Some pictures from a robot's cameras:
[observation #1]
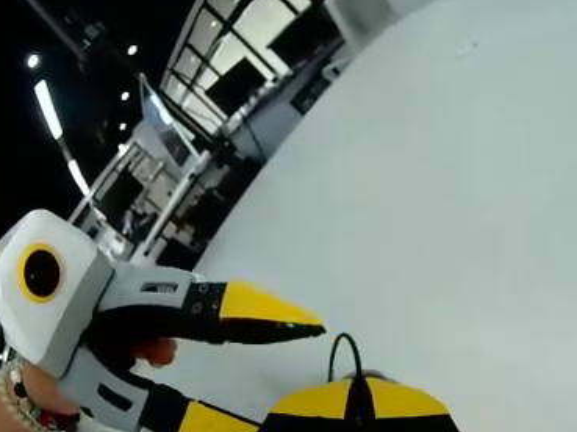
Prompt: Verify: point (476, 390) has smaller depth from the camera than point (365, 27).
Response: yes

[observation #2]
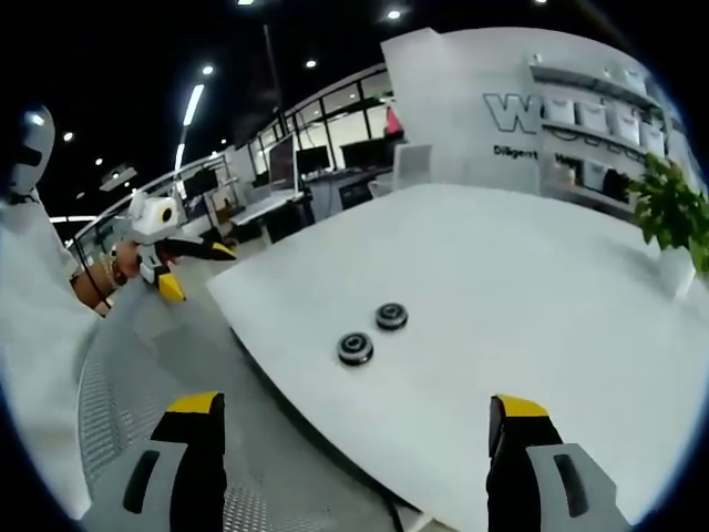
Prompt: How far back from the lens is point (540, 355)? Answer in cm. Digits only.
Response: 20.7

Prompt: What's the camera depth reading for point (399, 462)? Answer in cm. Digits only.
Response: 15.7

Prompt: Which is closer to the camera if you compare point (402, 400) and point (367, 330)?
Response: point (402, 400)

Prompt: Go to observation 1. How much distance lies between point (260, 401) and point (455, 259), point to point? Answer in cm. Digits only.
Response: 17.2

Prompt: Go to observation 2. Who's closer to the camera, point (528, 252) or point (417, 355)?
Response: point (417, 355)

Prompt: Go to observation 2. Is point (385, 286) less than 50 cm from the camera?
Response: yes

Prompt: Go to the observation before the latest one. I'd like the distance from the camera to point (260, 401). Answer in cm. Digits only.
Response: 21.9

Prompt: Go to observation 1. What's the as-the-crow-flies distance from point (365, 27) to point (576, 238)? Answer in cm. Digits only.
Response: 170.0

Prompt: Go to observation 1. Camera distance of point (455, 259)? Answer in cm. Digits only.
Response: 16.9

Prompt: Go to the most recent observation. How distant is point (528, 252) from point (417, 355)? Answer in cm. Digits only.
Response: 36.0

